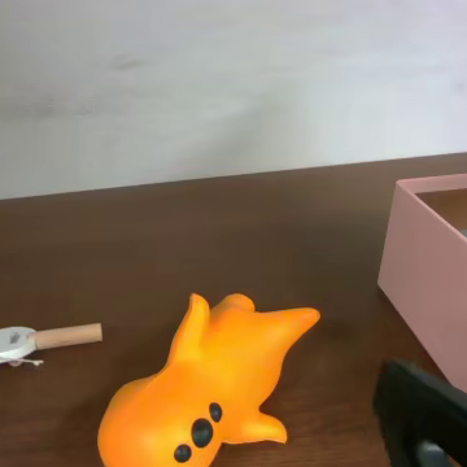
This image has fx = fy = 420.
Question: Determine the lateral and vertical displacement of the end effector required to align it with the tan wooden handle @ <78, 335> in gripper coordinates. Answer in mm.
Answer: You'd move 81 millimeters left and 151 millimeters down.

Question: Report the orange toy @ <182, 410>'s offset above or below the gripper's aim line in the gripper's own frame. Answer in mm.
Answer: The gripper should go 102 millimeters down.

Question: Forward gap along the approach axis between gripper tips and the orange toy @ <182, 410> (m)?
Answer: Approx. 0.082 meters.

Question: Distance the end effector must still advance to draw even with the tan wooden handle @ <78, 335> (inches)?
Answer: 7.8 inches or so.

